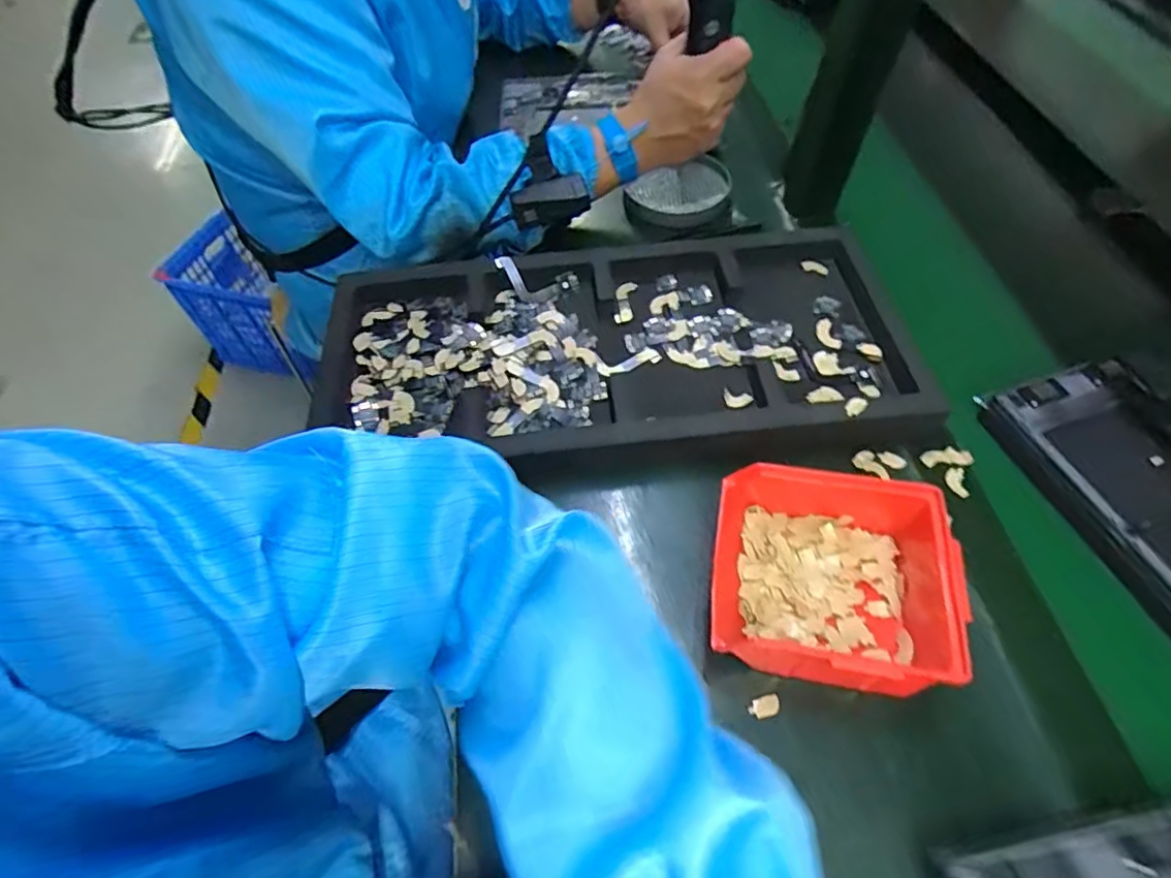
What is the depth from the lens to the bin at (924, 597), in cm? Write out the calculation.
Edge pixels: (711, 579), (967, 581)
True size across the line of sight: about 16.4 cm
Apparent size = sqrt((967 - 711)^2 + (581 - 579)^2) = 256 px
Focal length: about 600 px
Depth = focal length * true size / apparent size = 600 * 16.4 / 256 = 38.4 cm
